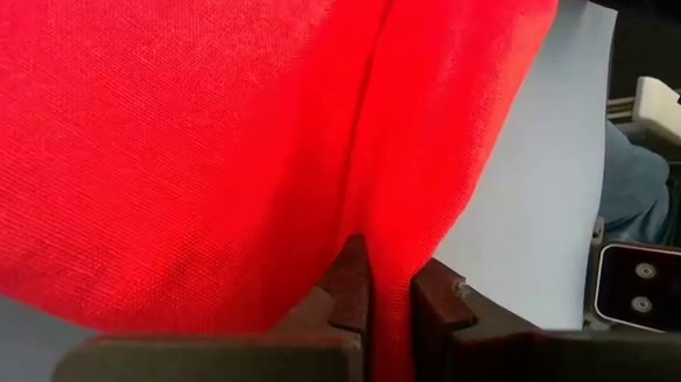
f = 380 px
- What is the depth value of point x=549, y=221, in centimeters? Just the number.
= 19.4
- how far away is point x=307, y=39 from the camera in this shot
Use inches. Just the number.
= 4.3
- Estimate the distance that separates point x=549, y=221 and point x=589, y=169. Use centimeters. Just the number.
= 5.6
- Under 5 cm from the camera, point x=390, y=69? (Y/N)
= N
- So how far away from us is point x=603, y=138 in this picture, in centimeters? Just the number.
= 23.3
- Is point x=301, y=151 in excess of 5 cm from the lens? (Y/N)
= Y
